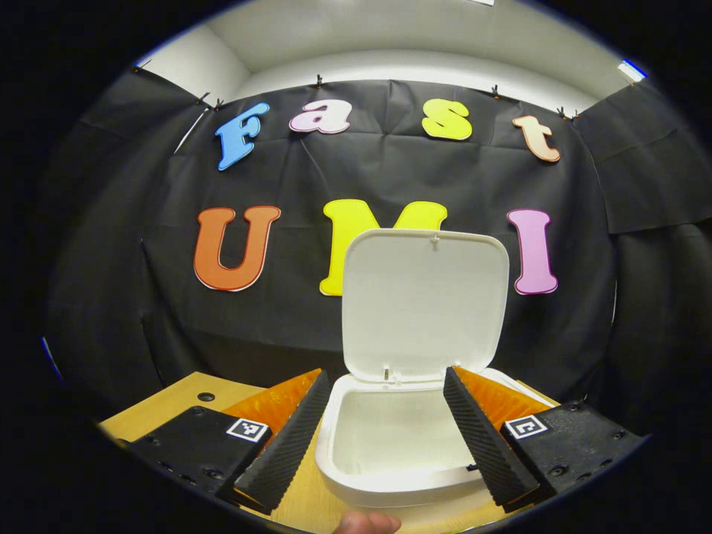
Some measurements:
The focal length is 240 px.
The spot at x=480, y=399 is at a depth of 92 mm.
distance from the spot at x=185, y=262 to the spot at x=200, y=302 is roughly 165 mm
Between the spot at x=277, y=111 and the spot at x=542, y=275, the nearer to the camera turns out to be the spot at x=542, y=275.
The image puts the spot at x=185, y=262 at a depth of 637 mm.
The spot at x=542, y=275 lies at a distance from the spot at x=208, y=240 of about 1041 mm.
Seen from the camera, the spot at x=208, y=240 lies at a depth of 648 mm.
From where the picture was taken, the spot at x=216, y=381 is about 562 mm away.
